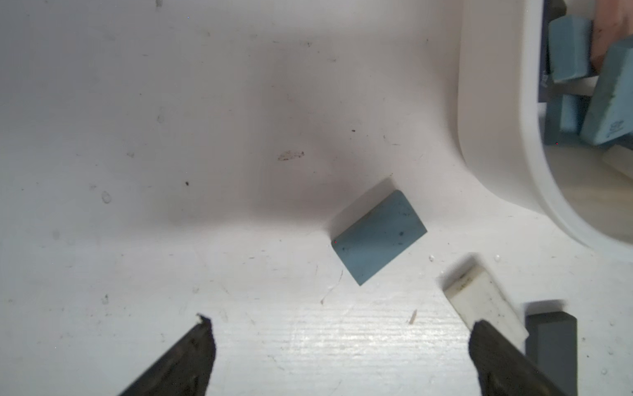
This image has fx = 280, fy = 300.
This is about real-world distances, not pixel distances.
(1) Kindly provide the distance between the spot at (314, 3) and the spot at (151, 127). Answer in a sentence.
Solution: Measured point to point, the spot at (314, 3) and the spot at (151, 127) are 4 inches apart.
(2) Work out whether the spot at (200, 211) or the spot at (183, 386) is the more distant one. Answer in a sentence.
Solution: Of the spot at (200, 211) and the spot at (183, 386), the more remote from the camera is the spot at (200, 211).
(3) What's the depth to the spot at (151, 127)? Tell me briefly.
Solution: The depth at the spot at (151, 127) is 6 inches.
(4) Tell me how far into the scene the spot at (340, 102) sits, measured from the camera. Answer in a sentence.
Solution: Along the camera's viewing axis, the spot at (340, 102) is 5 inches out.
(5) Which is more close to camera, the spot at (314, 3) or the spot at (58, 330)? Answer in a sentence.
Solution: Of the two, the spot at (314, 3) and the spot at (58, 330), the one nearest the camera is the spot at (314, 3).
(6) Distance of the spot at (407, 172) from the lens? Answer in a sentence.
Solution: The distance between the lens and the spot at (407, 172) is 6 inches.
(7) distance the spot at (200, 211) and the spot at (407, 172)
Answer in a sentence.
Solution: Measured in 3D, the distance from the spot at (200, 211) to the spot at (407, 172) is 4 inches.
